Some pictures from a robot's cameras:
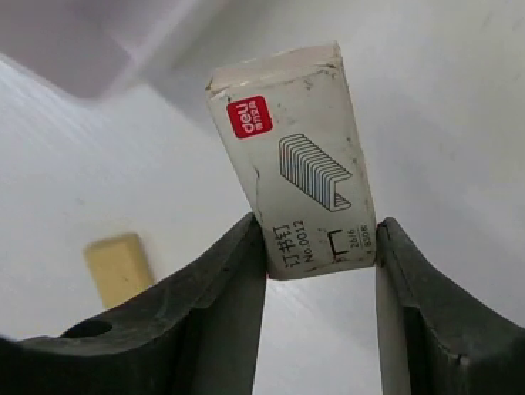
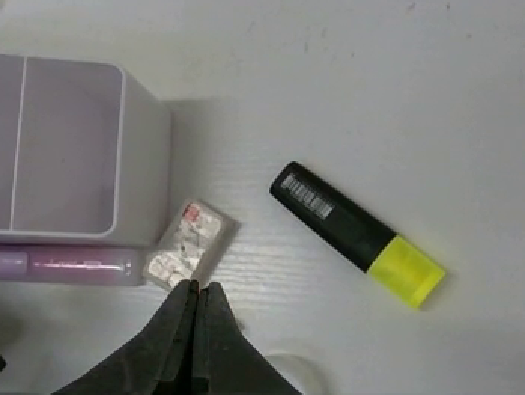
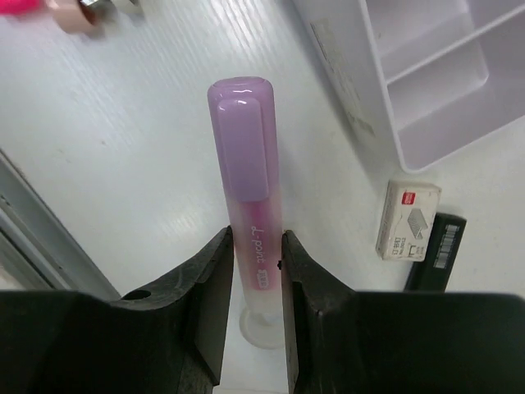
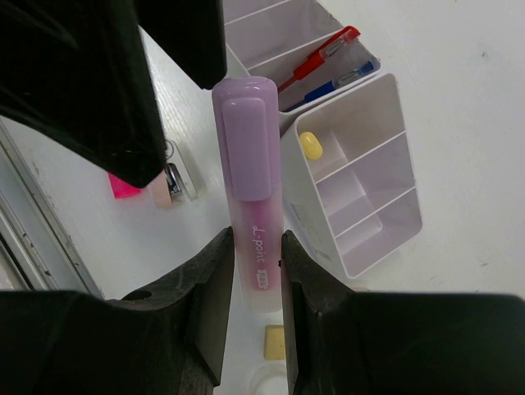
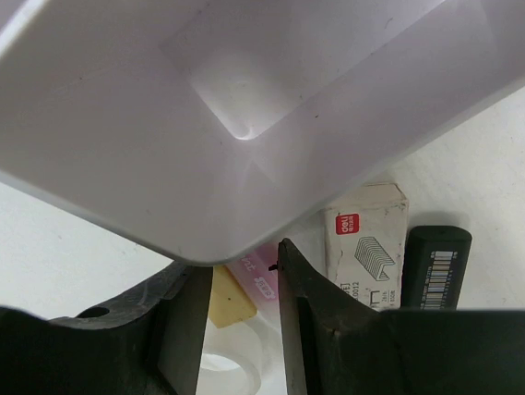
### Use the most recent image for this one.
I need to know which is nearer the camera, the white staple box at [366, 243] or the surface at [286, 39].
the surface at [286, 39]

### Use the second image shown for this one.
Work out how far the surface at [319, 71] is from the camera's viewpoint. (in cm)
approximately 36.0 centimeters

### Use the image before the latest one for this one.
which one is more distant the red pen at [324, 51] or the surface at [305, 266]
the red pen at [324, 51]

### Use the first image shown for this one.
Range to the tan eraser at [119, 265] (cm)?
approximately 27.6 centimeters

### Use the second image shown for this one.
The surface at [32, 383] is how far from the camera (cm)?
approximately 37.0 centimeters

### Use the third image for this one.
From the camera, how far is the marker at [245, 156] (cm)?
approximately 11.5 centimeters

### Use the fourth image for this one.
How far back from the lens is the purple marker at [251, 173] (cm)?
approximately 12.0 centimeters

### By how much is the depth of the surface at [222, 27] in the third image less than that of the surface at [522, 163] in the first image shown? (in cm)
5.8 centimeters

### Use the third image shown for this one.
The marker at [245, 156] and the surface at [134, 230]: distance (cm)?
approximately 14.9 centimeters

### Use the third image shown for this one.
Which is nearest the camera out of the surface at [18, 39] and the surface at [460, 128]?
the surface at [460, 128]

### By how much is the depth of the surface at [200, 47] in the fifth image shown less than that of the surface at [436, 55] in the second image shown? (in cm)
22.7 centimeters

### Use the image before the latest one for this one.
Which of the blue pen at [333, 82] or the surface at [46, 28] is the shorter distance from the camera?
the surface at [46, 28]

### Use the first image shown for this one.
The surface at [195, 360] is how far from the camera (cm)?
approximately 8.3 centimeters

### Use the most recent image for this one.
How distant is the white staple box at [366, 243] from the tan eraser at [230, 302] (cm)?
approximately 6.7 centimeters

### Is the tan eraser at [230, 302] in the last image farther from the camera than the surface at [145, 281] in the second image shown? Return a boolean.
false

